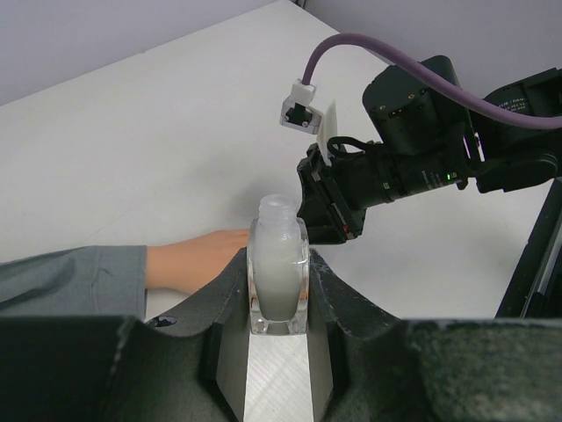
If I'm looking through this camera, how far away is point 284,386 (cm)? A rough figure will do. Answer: ~36 centimetres
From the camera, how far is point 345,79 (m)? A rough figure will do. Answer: ~0.68 metres
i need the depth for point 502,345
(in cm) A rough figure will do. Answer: ~3 centimetres
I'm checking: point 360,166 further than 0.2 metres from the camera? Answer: Yes
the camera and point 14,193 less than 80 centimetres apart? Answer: Yes
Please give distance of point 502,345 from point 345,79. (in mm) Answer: ~719 millimetres
